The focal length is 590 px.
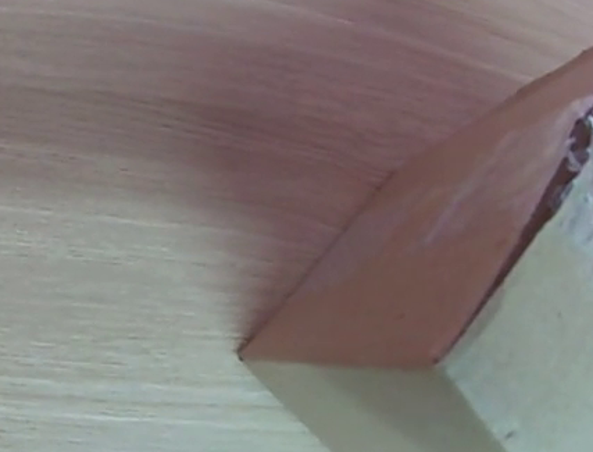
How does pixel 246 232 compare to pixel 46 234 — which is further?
pixel 246 232

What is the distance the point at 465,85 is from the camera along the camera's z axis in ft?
1.105

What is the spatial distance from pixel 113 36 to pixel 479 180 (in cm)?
19.2

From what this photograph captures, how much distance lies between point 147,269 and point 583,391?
19.1cm

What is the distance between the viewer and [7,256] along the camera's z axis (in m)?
0.234

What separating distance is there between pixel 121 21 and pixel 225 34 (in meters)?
0.054

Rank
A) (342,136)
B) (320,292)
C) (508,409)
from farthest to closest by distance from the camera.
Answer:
1. (342,136)
2. (320,292)
3. (508,409)

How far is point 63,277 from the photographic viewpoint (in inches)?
9.45

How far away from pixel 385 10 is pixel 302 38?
0.204 feet

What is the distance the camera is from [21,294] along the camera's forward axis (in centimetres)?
23.2

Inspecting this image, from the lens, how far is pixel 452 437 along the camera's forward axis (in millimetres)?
130

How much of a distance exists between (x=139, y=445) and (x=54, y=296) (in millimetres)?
76

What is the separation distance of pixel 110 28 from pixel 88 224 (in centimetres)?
10.1

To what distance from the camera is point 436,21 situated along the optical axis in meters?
0.340

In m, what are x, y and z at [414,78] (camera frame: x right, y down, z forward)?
(0.069, -0.085, 0.324)

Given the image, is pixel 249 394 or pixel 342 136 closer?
pixel 249 394

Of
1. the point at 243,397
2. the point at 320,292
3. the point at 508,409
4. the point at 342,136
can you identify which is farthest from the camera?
the point at 342,136

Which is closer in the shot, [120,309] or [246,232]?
[120,309]

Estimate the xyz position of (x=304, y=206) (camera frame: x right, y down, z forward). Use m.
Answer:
(0.004, -0.009, 0.285)

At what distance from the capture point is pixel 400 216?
0.731 feet

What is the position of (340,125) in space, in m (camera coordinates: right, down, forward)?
(0.024, -0.052, 0.300)

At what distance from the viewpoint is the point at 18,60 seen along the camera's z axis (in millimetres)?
251

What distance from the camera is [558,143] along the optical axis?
0.134m
